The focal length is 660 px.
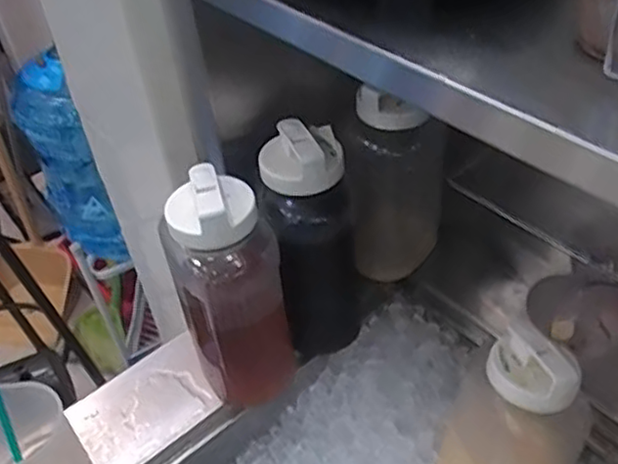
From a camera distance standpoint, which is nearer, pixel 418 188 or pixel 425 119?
pixel 425 119

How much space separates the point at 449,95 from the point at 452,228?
24.5 centimetres

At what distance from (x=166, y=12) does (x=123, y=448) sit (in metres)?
0.467

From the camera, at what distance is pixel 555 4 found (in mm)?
456

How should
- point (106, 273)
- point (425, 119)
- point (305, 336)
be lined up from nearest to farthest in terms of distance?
point (425, 119)
point (305, 336)
point (106, 273)

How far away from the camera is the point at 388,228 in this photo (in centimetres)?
83.7

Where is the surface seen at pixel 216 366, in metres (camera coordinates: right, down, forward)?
(-0.102, 0.148, 0.732)

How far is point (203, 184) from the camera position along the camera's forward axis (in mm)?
627

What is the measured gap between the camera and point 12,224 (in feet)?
6.965

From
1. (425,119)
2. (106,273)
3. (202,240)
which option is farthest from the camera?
(106,273)

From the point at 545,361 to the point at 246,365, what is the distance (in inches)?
12.65

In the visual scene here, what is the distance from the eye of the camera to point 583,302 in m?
0.772

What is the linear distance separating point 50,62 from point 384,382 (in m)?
0.705

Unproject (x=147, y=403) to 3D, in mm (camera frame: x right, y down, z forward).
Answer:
(-186, 198, 763)

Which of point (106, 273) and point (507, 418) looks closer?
point (507, 418)

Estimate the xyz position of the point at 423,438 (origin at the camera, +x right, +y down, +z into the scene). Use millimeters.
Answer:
(136, 244, 785)

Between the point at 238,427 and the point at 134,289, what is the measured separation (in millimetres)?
830

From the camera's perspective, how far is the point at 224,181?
649 mm

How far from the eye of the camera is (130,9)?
681 mm

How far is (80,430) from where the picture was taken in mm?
730

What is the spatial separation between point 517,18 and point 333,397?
0.525 m

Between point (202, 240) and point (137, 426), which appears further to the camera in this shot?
point (137, 426)

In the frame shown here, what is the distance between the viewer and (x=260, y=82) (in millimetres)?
825
